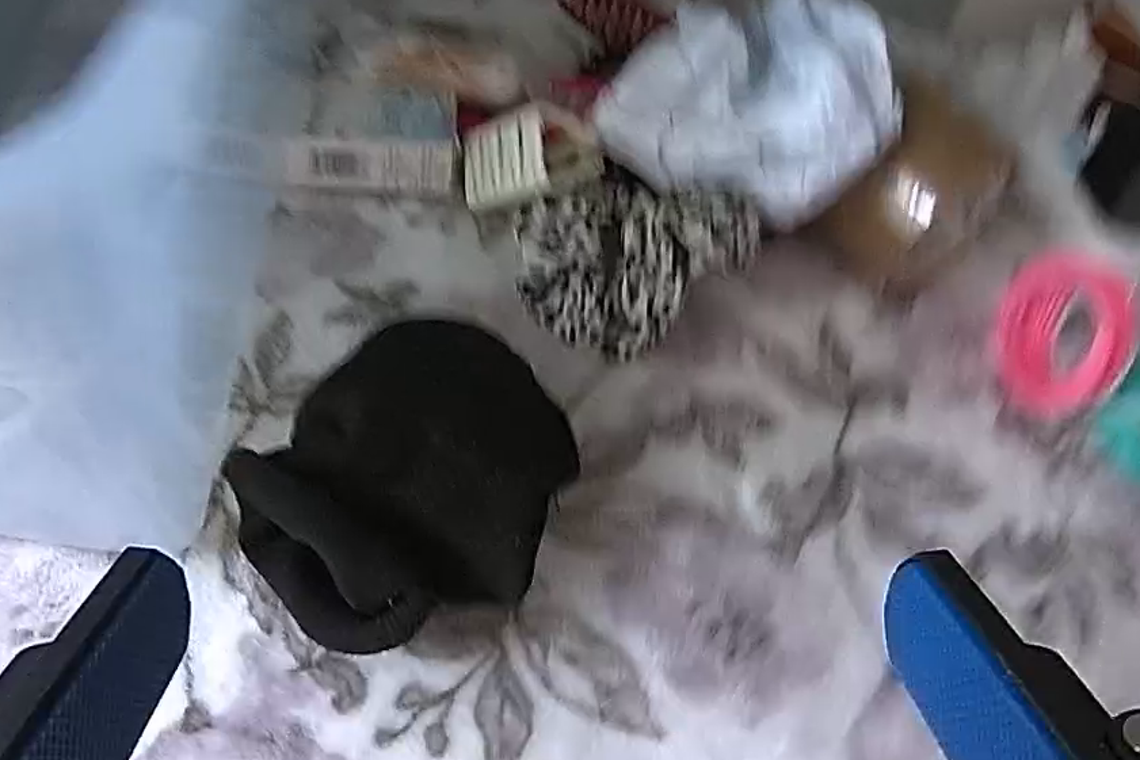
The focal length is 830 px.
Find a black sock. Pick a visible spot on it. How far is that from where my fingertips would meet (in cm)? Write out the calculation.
Where the fingertips would meet: pixel (528, 525), depth ~ 13.1 cm
Black sock: pixel (412, 472), depth ~ 20.6 cm
Ahead = object depth - fingertip depth = 20.6 - 13.1 = 7.5 cm
Right of the fingertips ~ -2.9 cm
Down from the fingertips ~ 0.6 cm
Distance = sqrt(ahead**2 + right**2 + down**2) = sqrt(7.5**2 + (-2.9)**2 + 0.6**2) = 8.1 cm
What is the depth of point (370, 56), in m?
0.363
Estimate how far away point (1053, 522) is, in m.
0.254
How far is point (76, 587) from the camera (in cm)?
20.6
